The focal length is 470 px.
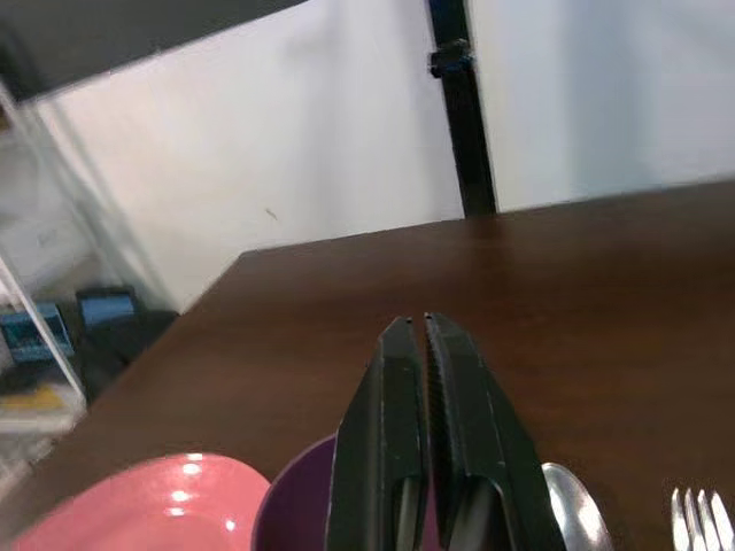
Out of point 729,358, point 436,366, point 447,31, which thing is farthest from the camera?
point 447,31

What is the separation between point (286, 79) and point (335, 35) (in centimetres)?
13.1

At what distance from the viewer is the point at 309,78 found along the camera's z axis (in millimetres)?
878

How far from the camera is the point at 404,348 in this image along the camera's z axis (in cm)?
8.8

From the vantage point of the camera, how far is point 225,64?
0.913m

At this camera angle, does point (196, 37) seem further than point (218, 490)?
Yes

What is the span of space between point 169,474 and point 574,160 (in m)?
0.806

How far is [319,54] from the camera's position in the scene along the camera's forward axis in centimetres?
85.1

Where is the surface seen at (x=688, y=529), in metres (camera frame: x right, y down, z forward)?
(0.144, 0.116, 0.209)

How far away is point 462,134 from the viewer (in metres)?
0.682

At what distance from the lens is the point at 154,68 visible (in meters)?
0.961

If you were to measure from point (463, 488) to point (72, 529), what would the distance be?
34.9 cm

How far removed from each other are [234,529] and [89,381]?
1006 mm

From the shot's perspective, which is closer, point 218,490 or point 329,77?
point 218,490

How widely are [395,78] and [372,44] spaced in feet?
0.229

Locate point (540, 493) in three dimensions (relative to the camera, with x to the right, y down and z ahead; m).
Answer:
(0.024, 0.031, 0.065)

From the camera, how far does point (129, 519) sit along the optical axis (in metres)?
0.316

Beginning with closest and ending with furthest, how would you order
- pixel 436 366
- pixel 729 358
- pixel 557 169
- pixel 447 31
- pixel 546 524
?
1. pixel 546 524
2. pixel 436 366
3. pixel 729 358
4. pixel 447 31
5. pixel 557 169

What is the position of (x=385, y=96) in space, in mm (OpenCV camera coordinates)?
(33, -320, 855)

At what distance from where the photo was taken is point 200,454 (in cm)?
35.6

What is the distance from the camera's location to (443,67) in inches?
25.28

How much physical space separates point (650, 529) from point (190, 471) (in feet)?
0.920

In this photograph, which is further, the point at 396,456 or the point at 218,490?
the point at 218,490
